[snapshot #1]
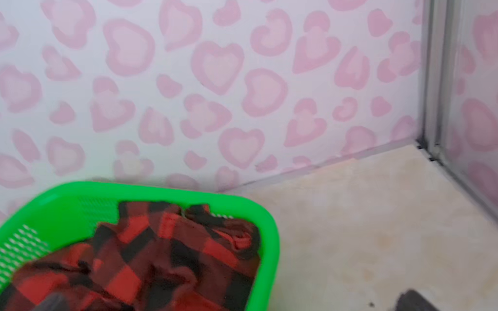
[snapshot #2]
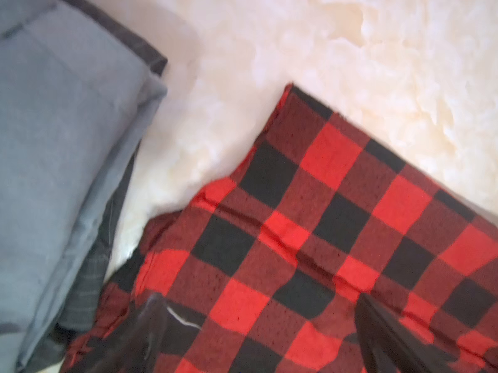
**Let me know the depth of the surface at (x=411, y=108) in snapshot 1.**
Somewhere near 21 inches.

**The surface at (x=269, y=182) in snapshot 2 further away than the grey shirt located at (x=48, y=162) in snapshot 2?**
Yes

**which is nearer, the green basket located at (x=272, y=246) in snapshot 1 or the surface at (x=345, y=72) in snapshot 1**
The green basket located at (x=272, y=246) in snapshot 1.

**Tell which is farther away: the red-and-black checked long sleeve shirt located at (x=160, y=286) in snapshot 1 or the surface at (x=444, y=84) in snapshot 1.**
The farther one is the surface at (x=444, y=84) in snapshot 1.

